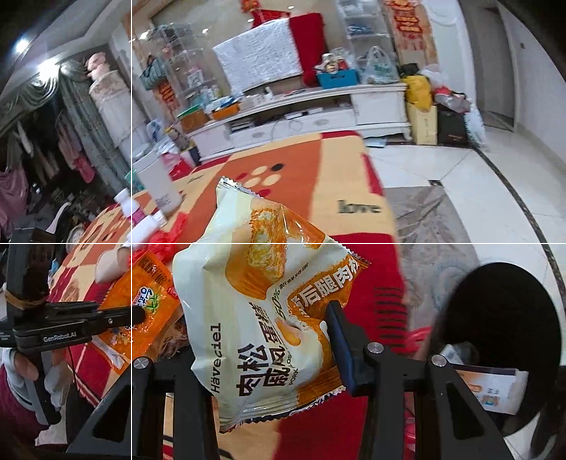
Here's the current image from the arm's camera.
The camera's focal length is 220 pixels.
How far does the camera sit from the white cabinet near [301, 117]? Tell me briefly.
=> The depth is 147.1 cm.
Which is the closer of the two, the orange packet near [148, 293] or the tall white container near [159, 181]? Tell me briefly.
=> The orange packet is closer.
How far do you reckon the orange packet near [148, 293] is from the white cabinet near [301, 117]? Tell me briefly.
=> Approximately 170.8 cm.
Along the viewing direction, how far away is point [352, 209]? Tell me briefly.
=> Depth: 27.3 cm.
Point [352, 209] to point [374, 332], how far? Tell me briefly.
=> I get 16.5 cm.
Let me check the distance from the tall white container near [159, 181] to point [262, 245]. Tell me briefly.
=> Somewhere around 45.4 cm.
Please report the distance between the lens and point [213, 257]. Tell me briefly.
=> About 7.0 cm from the camera.
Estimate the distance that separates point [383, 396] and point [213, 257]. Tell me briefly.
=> Looks like 7.1 cm.
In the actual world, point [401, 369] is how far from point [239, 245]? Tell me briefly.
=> Approximately 7.5 cm.
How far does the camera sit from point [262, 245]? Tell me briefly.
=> 8.9 cm or so.
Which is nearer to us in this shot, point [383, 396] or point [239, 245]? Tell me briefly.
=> Point [383, 396], I think.
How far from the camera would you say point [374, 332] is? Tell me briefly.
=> The depth is 16.4 cm.
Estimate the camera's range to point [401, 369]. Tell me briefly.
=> It's 6.2 cm away.
